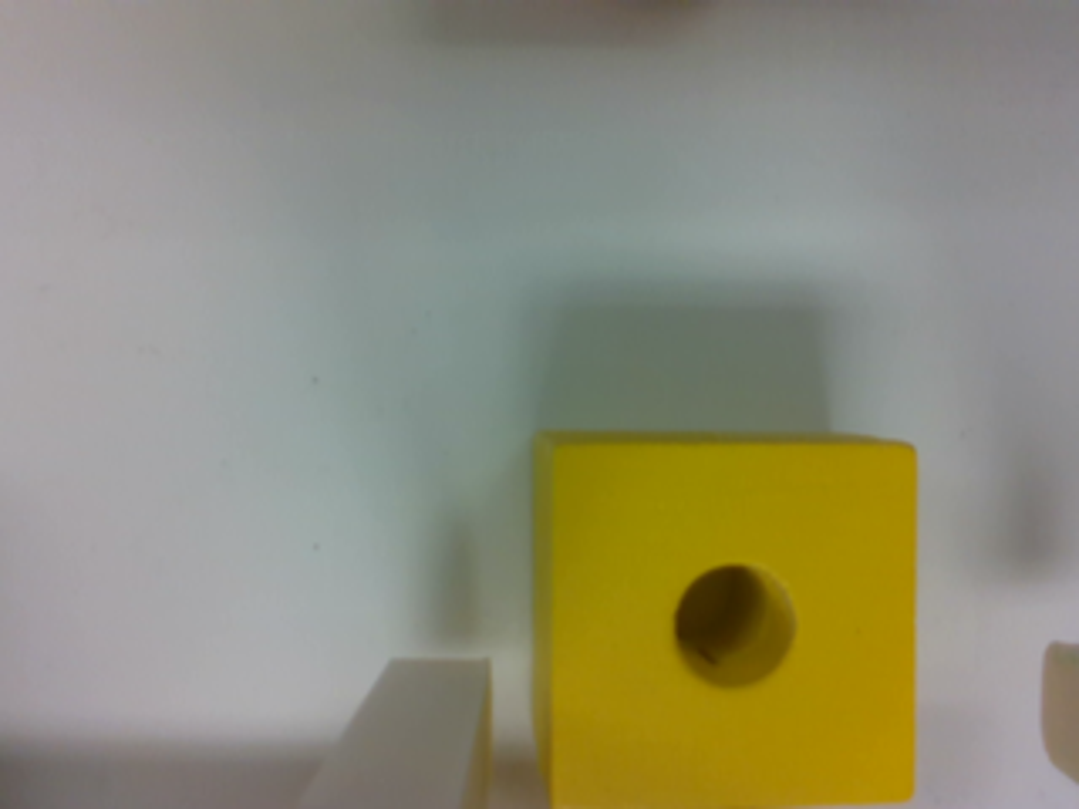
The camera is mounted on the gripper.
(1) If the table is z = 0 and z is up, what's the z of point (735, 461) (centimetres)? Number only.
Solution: 3.0
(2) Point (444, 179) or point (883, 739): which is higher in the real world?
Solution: point (883, 739)
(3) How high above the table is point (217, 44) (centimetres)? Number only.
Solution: 0.0
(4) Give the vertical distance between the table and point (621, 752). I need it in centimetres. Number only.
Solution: 3.0
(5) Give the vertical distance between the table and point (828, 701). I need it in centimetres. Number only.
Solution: 3.0
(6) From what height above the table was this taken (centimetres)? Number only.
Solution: 16.7
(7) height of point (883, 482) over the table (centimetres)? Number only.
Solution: 3.0
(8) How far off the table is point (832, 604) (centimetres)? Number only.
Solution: 3.0
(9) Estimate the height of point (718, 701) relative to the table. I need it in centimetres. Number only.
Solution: 3.0
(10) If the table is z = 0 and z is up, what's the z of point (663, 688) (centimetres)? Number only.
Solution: 3.0
